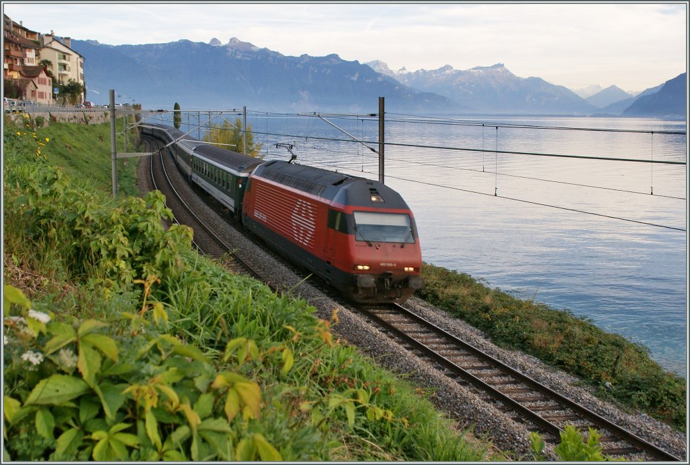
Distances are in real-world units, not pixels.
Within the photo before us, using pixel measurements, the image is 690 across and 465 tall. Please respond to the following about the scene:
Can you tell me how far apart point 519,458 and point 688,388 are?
2.84 m

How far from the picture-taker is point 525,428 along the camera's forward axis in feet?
33.4

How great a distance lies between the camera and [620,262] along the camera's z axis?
41.5m

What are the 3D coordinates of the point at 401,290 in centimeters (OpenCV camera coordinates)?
(143, 146, 1603)

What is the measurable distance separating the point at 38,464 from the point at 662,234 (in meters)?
52.9

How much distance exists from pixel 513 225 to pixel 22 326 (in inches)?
1993

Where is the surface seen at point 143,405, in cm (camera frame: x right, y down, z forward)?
(-141, 121, 441)

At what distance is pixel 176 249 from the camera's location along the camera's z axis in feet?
29.2

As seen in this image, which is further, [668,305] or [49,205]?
[668,305]

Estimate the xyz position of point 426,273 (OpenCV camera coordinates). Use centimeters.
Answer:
(271, 136, 2111)

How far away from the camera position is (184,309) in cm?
791

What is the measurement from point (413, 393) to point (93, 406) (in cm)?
601

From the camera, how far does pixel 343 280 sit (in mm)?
15438

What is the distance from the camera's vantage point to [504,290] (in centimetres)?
2819

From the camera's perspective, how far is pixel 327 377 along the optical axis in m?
8.04

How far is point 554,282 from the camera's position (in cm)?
3703

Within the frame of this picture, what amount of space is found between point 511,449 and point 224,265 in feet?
28.5

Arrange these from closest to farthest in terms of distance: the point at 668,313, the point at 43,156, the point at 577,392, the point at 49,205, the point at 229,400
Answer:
the point at 229,400, the point at 49,205, the point at 577,392, the point at 43,156, the point at 668,313

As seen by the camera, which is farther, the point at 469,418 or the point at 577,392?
the point at 577,392

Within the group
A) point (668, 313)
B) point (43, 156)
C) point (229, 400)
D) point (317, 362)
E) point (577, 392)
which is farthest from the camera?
point (668, 313)

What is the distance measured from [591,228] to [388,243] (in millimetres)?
42027

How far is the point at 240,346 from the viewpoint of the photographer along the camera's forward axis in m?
5.36
